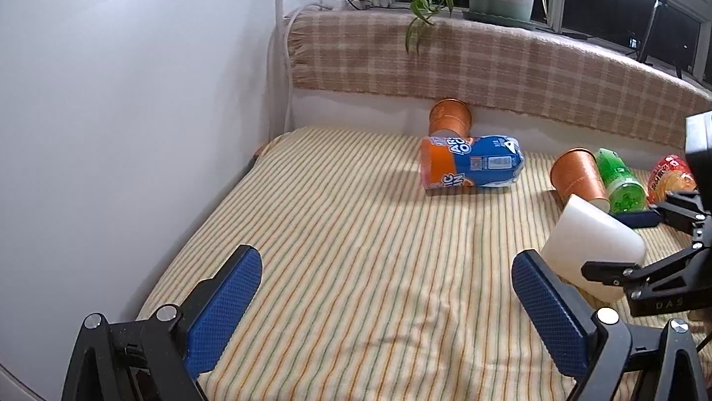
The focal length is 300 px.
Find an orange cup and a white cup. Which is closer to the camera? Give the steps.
Orange cup: pixel (449, 116), depth ≈ 43.1 cm
White cup: pixel (586, 234), depth ≈ 20.3 cm
Compare the depths: 20.3 < 43.1
Closer: white cup
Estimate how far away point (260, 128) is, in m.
0.482
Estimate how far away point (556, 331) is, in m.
0.068
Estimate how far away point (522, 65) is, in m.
0.412
